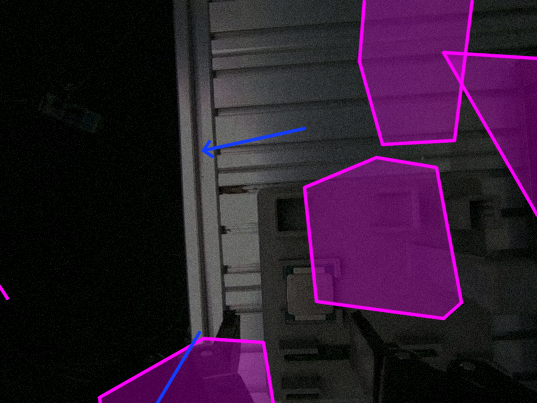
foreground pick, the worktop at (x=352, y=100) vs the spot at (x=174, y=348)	the worktop at (x=352, y=100)
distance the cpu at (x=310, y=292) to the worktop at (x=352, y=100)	19.2 cm
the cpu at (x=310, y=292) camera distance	30.7 cm
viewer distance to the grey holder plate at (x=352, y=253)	32.1 cm
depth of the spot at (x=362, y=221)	32.1 cm
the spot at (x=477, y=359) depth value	31.2 cm
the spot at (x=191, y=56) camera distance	34.1 cm
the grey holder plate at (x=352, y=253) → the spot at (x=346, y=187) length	6.4 cm
